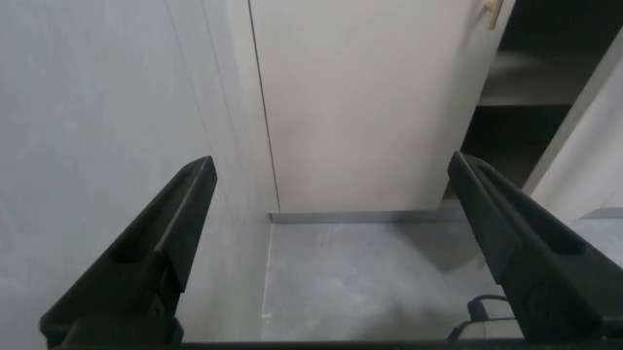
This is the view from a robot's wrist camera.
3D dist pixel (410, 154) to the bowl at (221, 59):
Not found.
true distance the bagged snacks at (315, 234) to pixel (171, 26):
Not in frame.
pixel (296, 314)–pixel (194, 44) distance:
60.4 centimeters.
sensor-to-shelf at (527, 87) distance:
62.4 centimeters.
